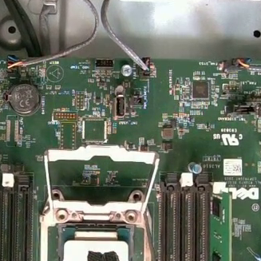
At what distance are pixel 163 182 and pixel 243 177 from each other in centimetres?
5.8

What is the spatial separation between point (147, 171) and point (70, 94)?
0.246 feet

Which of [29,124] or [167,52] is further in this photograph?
[167,52]

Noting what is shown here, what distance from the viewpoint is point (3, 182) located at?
0.621 feet

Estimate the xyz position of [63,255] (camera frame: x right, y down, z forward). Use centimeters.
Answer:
(-4.5, 8.3, 20.5)

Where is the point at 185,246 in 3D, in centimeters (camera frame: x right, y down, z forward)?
(3.6, 7.8, 21.9)

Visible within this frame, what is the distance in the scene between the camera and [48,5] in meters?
0.230

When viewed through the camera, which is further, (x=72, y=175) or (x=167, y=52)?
(x=167, y=52)

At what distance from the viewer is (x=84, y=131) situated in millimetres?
217

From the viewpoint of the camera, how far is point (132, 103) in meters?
0.217

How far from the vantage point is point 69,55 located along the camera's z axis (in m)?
0.232

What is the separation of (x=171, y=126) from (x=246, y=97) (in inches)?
2.25

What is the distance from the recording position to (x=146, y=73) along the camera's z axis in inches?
8.36

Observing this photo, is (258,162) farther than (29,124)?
Yes

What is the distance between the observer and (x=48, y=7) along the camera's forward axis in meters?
0.230

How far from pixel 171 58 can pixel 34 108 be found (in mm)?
108

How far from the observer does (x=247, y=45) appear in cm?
25.1
